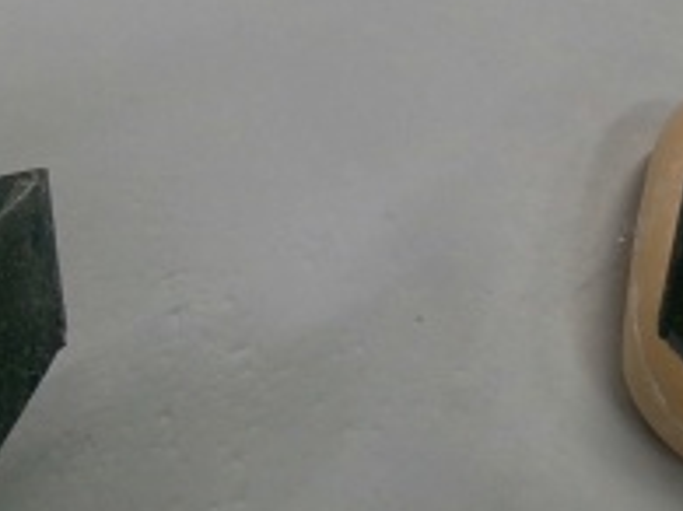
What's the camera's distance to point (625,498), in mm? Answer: Approximately 132 mm
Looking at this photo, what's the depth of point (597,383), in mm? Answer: Approximately 143 mm
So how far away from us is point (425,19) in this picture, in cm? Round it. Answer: Approximately 18 cm
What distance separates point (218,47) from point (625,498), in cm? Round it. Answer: Approximately 12 cm
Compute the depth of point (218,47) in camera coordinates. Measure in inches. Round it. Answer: Approximately 6 in
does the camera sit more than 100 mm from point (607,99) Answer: Yes
